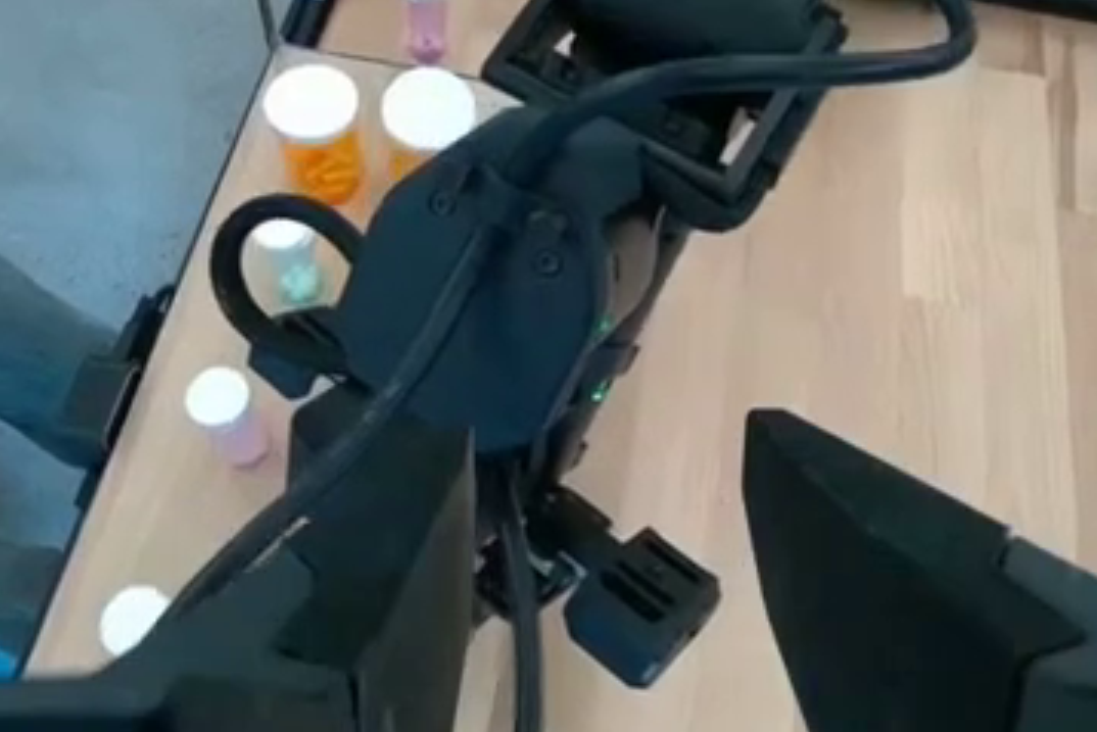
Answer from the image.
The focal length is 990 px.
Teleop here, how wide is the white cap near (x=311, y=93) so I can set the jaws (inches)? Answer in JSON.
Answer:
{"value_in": 1.8}
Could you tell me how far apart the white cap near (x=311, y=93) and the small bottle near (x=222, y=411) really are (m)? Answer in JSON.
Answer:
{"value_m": 0.167}
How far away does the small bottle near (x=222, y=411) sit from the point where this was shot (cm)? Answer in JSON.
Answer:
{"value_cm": 41.3}
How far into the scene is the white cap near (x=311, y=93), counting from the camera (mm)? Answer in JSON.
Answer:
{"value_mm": 488}
